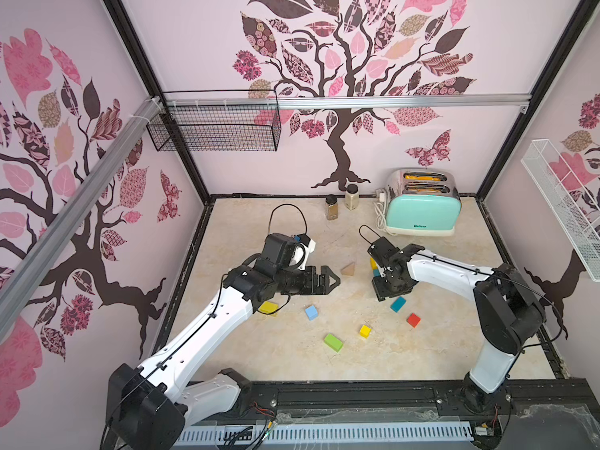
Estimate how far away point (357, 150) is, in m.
1.122
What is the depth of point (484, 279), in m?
0.512
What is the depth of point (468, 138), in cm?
108.6
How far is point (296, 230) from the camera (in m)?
1.133
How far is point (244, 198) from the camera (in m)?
1.250
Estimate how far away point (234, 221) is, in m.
1.172
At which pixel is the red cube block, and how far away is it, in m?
(413, 319), 0.896 m
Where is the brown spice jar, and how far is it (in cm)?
(332, 209), 111.1 cm
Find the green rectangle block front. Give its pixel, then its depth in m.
(333, 341), 0.843 m
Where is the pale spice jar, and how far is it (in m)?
(352, 195), 1.133 m
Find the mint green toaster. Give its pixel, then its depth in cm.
(421, 202), 99.4 cm
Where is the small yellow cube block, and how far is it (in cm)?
(365, 331), 85.7 cm
